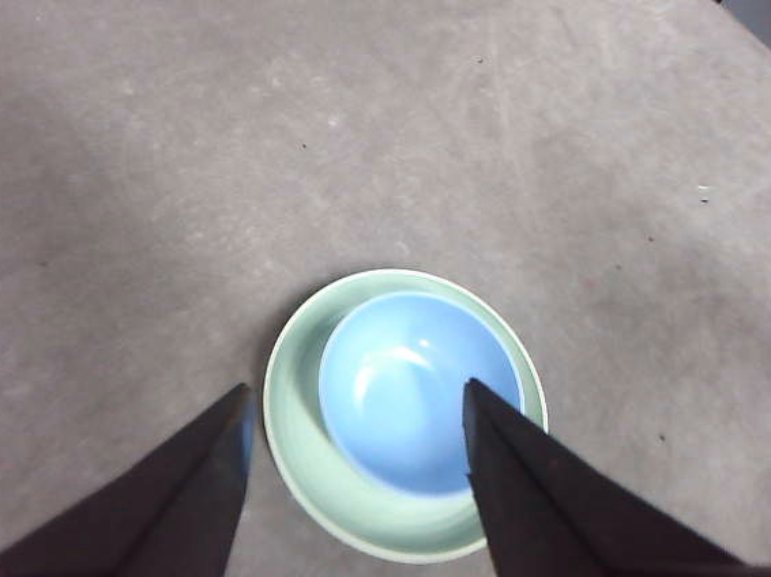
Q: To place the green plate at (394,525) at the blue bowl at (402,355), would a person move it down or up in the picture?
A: up
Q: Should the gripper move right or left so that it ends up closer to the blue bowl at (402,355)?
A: right
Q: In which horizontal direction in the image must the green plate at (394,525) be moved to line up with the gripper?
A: left
